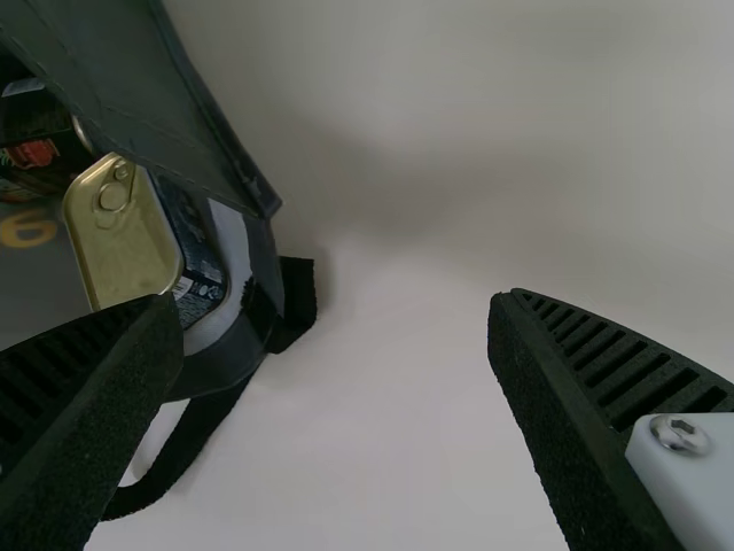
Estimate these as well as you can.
I need to know which is nearer the camera, the dark can at <37, 144> or the surface at <710, 52>. surface at <710, 52>
Guess how far the tin at <119, 240> is from the lens. (Unit: millimetres) 237
What's the distance from my viewpoint to the surface at <20, 234>? (Unit: millimetres) 318
Find the depth of the surface at <215, 64>. (Unit: millimetres) 308
Report the depth value at the surface at <434, 271>. (Unit: millimetres) 228
does the camera sit more than 200 mm from the surface at <278, 219> Yes
I want the one farther from the camera, the surface at <231, 468> or the surface at <474, 459>. surface at <231, 468>
